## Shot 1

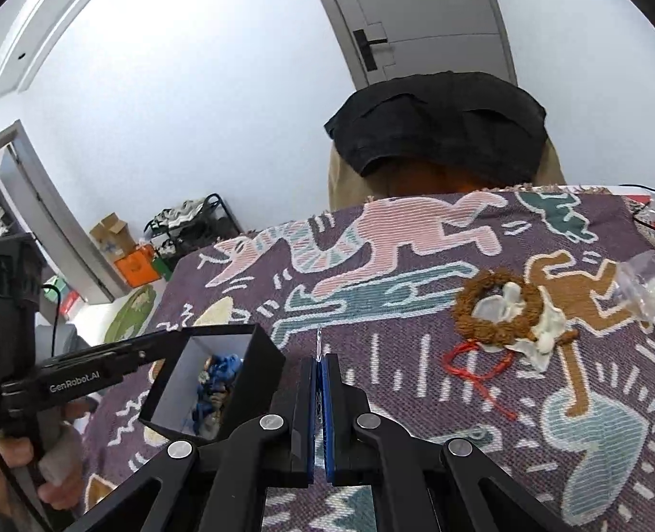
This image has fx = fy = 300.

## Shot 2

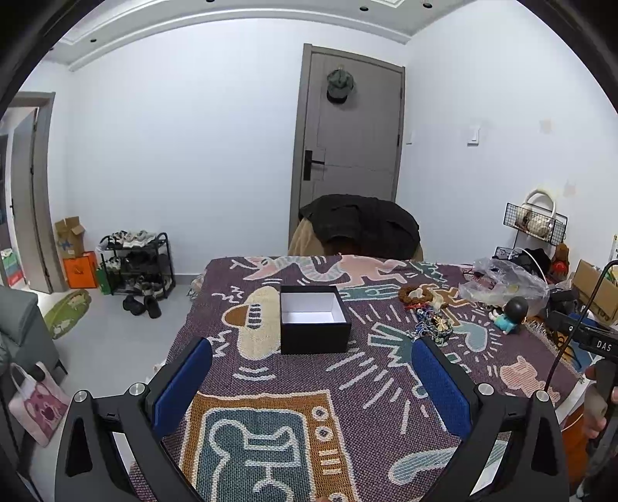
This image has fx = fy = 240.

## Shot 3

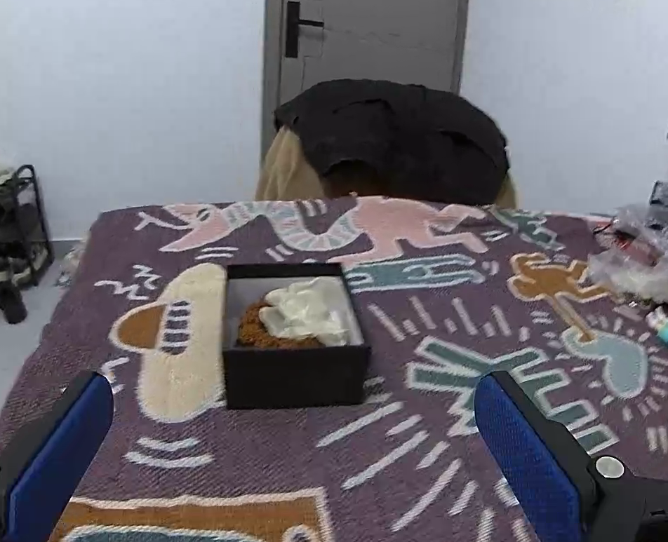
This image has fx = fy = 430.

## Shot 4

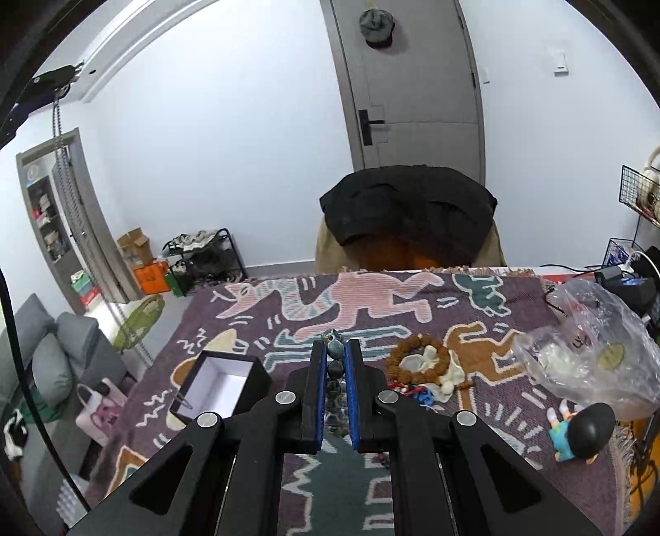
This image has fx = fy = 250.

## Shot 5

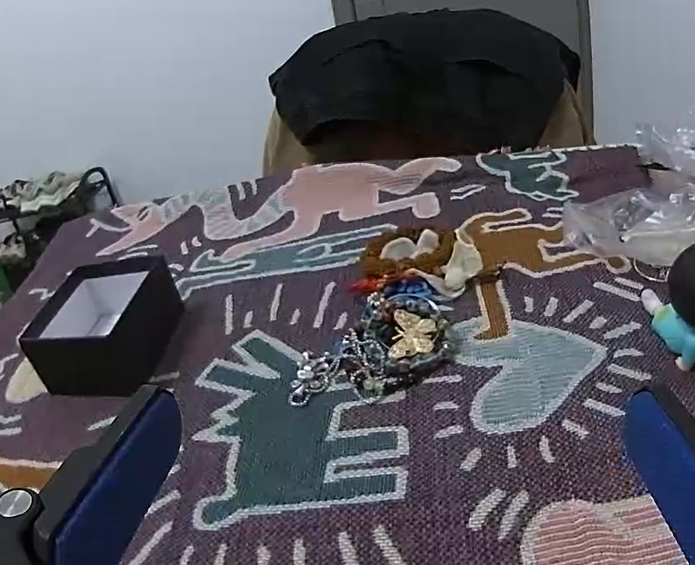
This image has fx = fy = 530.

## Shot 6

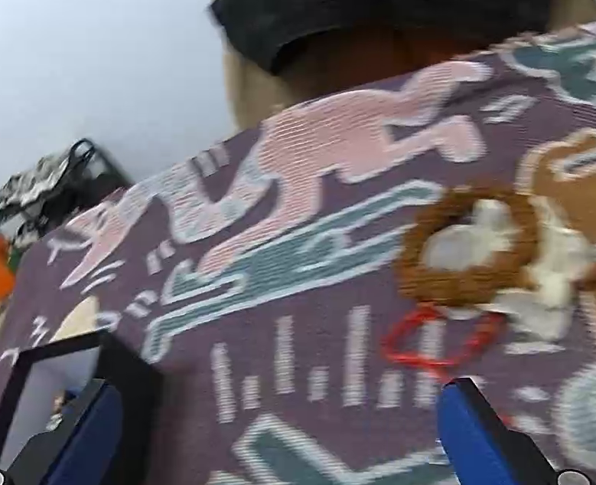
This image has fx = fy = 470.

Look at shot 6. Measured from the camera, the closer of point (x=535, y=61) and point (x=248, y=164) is point (x=535, y=61).
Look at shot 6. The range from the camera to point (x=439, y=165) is 326 mm.
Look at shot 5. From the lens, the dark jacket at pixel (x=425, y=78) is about 780 mm away.
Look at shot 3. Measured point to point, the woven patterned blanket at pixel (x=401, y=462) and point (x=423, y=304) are 202 mm apart.
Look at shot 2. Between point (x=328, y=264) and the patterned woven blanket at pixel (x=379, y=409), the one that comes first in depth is the patterned woven blanket at pixel (x=379, y=409).
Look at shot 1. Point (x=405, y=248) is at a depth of 361 mm.
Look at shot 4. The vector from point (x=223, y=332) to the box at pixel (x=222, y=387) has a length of 138 mm.
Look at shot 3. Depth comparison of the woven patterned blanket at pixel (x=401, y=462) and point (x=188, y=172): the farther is point (x=188, y=172).
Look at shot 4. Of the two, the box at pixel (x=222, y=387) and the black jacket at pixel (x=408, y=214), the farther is the black jacket.
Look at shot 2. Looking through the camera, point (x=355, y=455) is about 199 mm away.
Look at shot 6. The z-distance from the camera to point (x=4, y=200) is 1746 mm.
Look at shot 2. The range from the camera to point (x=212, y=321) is 395 mm.
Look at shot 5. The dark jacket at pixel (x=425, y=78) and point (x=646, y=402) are 768 mm apart.
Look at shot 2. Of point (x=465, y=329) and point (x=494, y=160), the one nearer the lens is point (x=465, y=329).
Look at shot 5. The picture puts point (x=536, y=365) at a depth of 331 mm.
